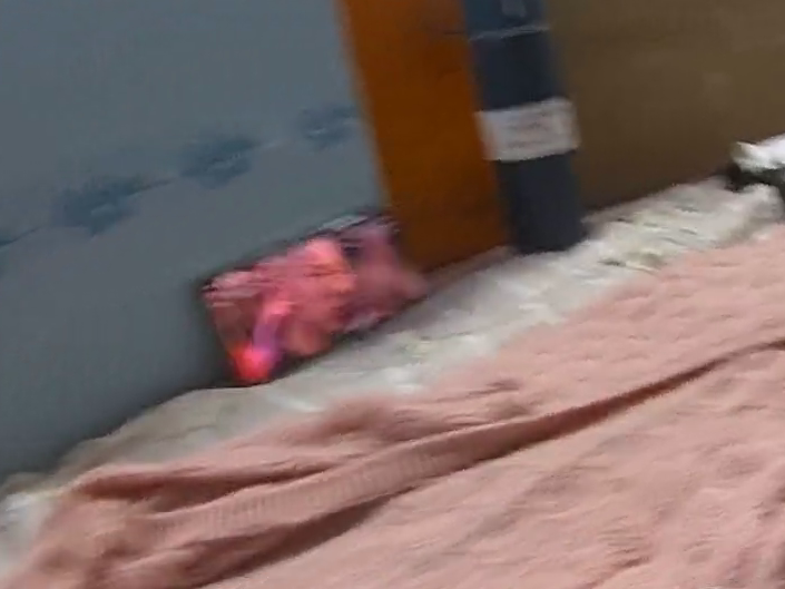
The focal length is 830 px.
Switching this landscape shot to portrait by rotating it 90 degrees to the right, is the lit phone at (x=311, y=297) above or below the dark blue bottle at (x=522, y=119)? above
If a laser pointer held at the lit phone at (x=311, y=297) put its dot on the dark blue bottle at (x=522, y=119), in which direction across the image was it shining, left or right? right
